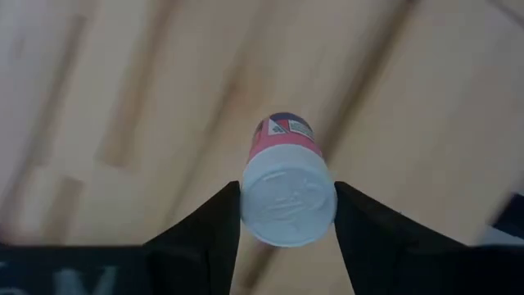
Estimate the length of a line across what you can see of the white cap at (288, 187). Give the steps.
Actual size ≈ 3.9 cm
Edge pixels: (288, 144), (288, 246)
Size in pixels = 246 − 144 = 102 px
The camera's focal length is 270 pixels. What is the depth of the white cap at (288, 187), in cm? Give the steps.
Depth = focal length × actual size / size in pixels = 270 × 3.9 / 102 = 10.3 cm
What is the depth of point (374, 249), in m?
0.071
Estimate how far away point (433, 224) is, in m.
0.283
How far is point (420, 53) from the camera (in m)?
0.229
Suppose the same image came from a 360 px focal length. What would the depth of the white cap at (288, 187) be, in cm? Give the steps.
Depth = focal length × actual size / size in pixels = 360 × 3.9 / 102 = 13.8 cm
